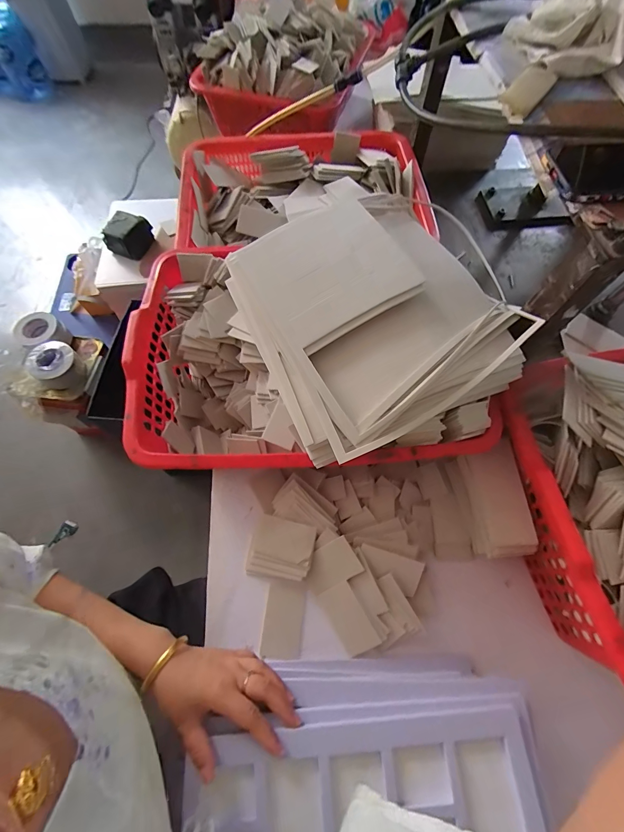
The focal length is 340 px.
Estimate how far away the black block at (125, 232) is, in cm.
120.5
